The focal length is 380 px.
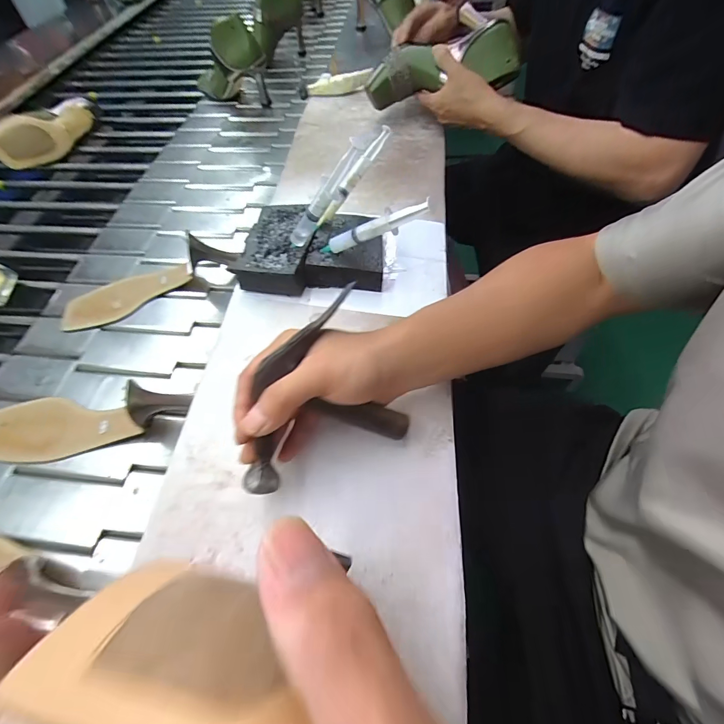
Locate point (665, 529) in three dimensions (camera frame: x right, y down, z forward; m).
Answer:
(0.188, 0.104, 0.235)

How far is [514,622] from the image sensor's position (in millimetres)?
439

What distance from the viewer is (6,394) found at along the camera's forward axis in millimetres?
451

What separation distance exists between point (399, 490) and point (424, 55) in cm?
66.8

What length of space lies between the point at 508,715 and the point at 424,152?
0.73 m

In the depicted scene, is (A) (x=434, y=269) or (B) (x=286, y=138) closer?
(A) (x=434, y=269)

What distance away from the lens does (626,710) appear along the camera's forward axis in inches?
11.77

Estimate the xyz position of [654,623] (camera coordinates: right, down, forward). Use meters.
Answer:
(0.209, 0.187, 0.271)

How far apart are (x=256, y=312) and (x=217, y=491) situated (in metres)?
0.20

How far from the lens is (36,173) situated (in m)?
0.73

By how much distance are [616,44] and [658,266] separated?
417 millimetres

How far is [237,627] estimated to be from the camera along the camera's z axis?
0.350ft

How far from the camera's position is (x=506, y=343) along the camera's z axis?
0.34m

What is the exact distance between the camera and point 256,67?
2.700 ft

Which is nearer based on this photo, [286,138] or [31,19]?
[286,138]

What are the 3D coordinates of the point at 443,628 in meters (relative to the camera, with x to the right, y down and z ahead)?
(0.057, 0.187, 0.266)

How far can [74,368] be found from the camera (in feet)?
1.54

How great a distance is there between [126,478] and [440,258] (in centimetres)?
42.8

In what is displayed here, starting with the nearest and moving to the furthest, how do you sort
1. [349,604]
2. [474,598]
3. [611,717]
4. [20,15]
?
[349,604] → [611,717] → [474,598] → [20,15]

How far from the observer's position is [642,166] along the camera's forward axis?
48.3cm

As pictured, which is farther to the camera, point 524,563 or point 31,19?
point 31,19

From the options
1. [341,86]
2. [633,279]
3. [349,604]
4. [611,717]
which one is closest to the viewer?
[349,604]

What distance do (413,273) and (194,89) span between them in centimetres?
88.4
